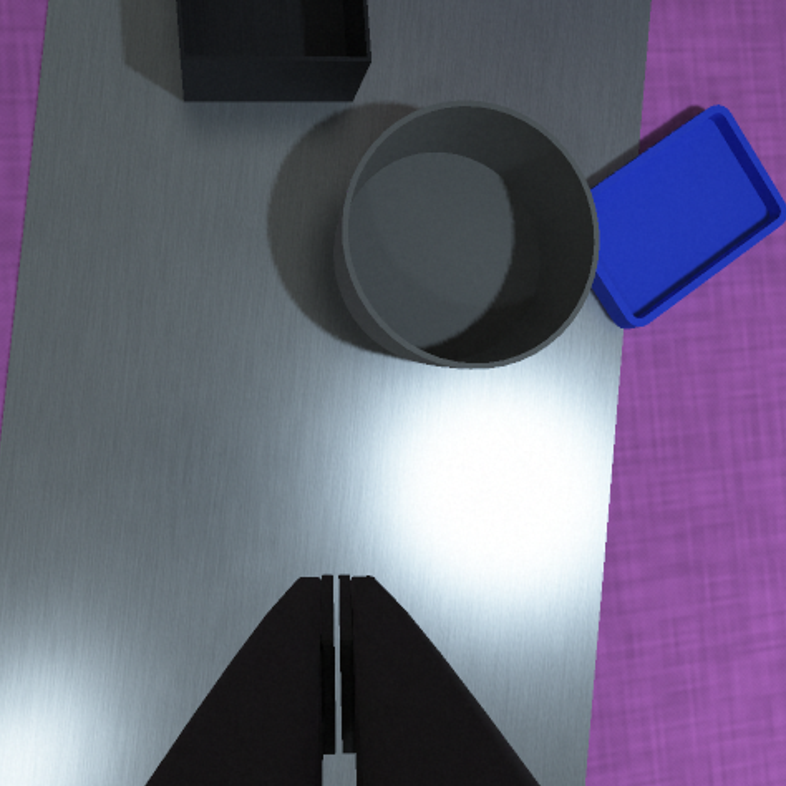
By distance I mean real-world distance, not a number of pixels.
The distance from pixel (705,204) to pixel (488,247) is 12.9 cm.
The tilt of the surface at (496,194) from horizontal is 0°.
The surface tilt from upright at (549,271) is 6°.
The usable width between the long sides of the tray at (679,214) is 6.7 cm.
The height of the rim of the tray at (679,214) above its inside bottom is 0.9 cm.
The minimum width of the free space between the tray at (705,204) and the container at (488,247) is 0.9 cm.
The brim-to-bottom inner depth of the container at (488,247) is 4.9 cm.
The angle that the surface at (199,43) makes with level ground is 0°.
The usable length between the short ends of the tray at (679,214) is 10.7 cm.
